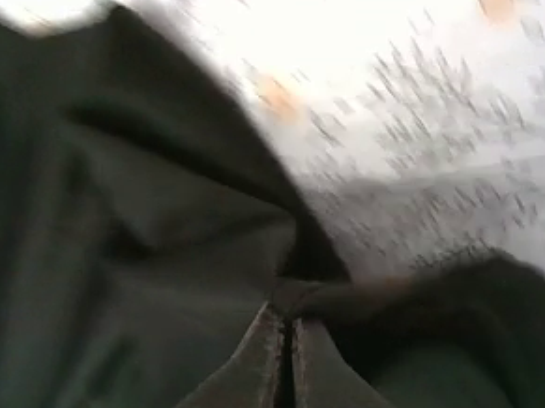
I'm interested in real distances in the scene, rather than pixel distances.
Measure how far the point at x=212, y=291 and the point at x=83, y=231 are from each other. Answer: 3.1 inches
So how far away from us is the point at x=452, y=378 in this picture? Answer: 8.5 inches
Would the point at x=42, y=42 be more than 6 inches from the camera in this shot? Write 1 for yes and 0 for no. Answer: 1
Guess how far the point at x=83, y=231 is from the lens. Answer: 11.9 inches
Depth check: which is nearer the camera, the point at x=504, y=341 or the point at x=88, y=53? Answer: The point at x=504, y=341
